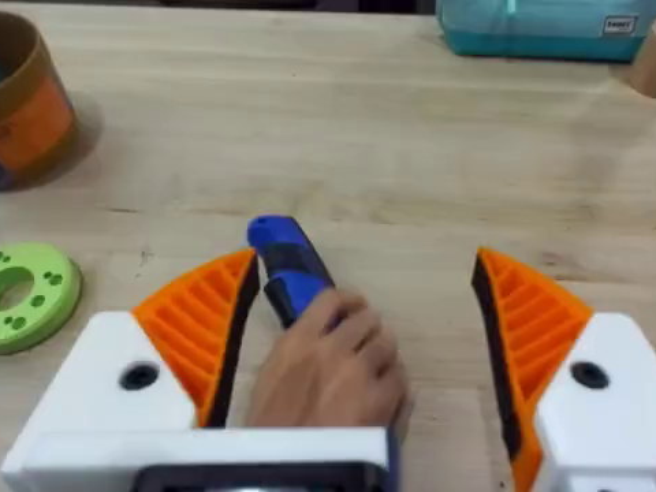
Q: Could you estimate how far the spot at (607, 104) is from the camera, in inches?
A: ~17.6 inches.
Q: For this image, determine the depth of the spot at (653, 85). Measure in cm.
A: ~44.6 centimetres.
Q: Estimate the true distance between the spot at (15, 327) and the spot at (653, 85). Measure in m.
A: ~0.587 metres.
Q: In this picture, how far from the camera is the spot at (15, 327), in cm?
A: ~40.5 centimetres.
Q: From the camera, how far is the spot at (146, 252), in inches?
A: ~17.3 inches.
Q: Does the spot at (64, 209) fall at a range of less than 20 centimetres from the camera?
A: No.
